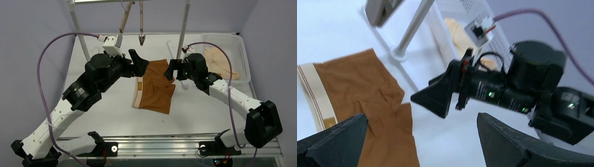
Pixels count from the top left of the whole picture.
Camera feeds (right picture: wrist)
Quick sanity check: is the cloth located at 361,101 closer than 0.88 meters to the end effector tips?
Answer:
Yep
